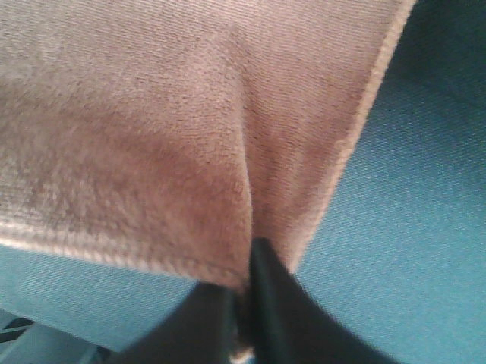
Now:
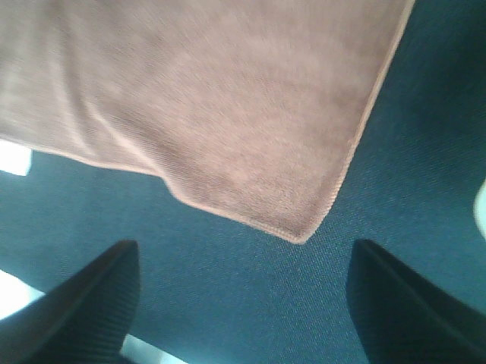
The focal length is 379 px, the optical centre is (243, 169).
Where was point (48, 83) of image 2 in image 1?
out of view
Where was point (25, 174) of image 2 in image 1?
out of view
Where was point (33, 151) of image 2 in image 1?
out of view
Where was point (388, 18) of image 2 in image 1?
out of view
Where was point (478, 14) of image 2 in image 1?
out of view
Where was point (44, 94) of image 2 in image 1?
out of view
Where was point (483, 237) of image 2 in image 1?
out of view
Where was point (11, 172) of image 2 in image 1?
out of view
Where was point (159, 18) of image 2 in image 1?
out of view
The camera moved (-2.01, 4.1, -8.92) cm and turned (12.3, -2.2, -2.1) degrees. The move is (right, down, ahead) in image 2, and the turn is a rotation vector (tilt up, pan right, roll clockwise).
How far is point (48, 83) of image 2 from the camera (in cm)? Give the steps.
Same point in image 1: out of view, so can't triangulate
Estimated depth ≈ 31.4 cm
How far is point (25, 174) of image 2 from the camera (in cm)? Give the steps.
Same point in image 1: out of view, so can't triangulate
Estimated depth ≈ 34.2 cm
